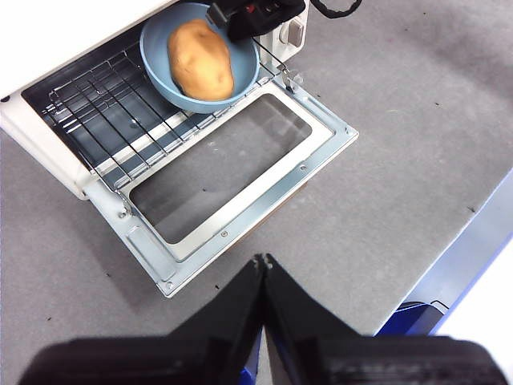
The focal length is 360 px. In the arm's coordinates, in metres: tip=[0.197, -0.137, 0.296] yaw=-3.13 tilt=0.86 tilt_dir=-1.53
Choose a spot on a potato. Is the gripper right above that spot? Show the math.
Potato: at (200, 60)
Spot straight below the gripper: (275, 357)
Offset right in the picture ~ -0.072 m
Offset up in the picture ~ 0.278 m
Picture right, in the arm's axes = (cos(yaw), sin(yaw)) = (cos(-3.13), sin(-3.13)) = (-1.000, -0.012)
Picture up, in the arm's axes = (-sin(yaw), cos(yaw)) = (0.012, -1.000)
Move = offset right * picture right + offset up * picture up = -0.072 * (-1.000, -0.012) + 0.278 * (0.012, -1.000) = (0.075, -0.277) m
Target = tip + move = (0.197, -0.137) + (0.075, -0.277) = (0.272, -0.414) m
Length of the move = sqrt(0.075**2 + (-0.277)**2) = 0.287 m
Lined up (within 0.02 m)? 0.287 >= 0.02, so no
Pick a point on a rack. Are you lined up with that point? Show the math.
Rack: at (104, 109)
Spot straight below the gripper: (275, 357)
Offset right in the picture ~ -0.220 m
Offset up in the picture ~ 0.299 m
Picture right, in the arm's axes = (cos(yaw), sin(yaw)) = (cos(-3.13), sin(-3.13)) = (-1.000, -0.012)
Picture up, in the arm's axes = (-sin(yaw), cos(yaw)) = (0.012, -1.000)
Move = offset right * picture right + offset up * picture up = -0.220 * (-1.000, -0.012) + 0.299 * (0.012, -1.000) = (0.224, -0.296) m
Target = tip + move = (0.197, -0.137) + (0.224, -0.296) = (0.421, -0.433) m
Length of the move = sqrt(0.224**2 + (-0.296)**2) = 0.371 m
Lined up (within 0.02 m)? 0.371 >= 0.02, so no
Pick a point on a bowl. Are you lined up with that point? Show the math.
Bowl: at (159, 58)
Spot straight below the gripper: (275, 357)
Offset right in the picture ~ -0.125 m
Offset up in the picture ~ 0.301 m
Picture right, in the arm's axes = (cos(yaw), sin(yaw)) = (cos(-3.13), sin(-3.13)) = (-1.000, -0.012)
Picture up, in the arm's axes = (-sin(yaw), cos(yaw)) = (0.012, -1.000)
Move = offset right * picture right + offset up * picture up = -0.125 * (-1.000, -0.012) + 0.301 * (0.012, -1.000) = (0.129, -0.299) m
Target = tip + move = (0.197, -0.137) + (0.129, -0.299) = (0.326, -0.436) m
Length of the move = sqrt(0.129**2 + (-0.299)**2) = 0.326 m
Lined up (within 0.02 m)? 0.326 >= 0.02, so no
